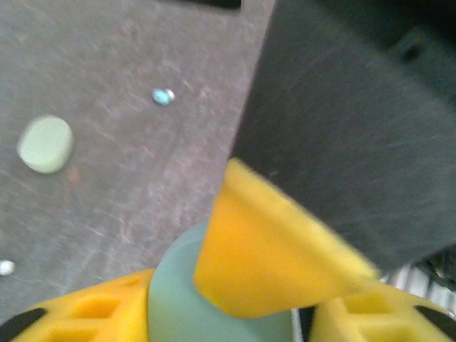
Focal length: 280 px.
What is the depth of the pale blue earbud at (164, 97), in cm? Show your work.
Real size: about 2.9 cm
Opposite edges: (152, 97), (174, 97)
Apparent size = 174 - 152 = 22 px
Depth = focal length * real size / apparent size = 280 * 2.9 / 22 = 36.9 cm
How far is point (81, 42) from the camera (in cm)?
38.2
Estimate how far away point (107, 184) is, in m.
0.311
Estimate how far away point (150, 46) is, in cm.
41.2
